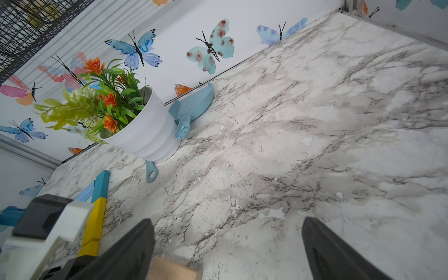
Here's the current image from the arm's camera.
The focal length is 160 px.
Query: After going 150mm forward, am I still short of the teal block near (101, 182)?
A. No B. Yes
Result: B
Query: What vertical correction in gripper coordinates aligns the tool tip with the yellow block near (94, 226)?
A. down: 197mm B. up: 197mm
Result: A
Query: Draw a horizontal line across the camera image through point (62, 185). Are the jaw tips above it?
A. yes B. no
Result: B
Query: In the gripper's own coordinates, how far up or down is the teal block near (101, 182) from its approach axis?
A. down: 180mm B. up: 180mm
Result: A
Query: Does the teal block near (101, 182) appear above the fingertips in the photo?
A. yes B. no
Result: A
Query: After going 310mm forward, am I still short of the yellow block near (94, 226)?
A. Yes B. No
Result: B
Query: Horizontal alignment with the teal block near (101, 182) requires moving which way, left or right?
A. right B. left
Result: B
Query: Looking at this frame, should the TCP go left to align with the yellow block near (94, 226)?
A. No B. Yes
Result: B
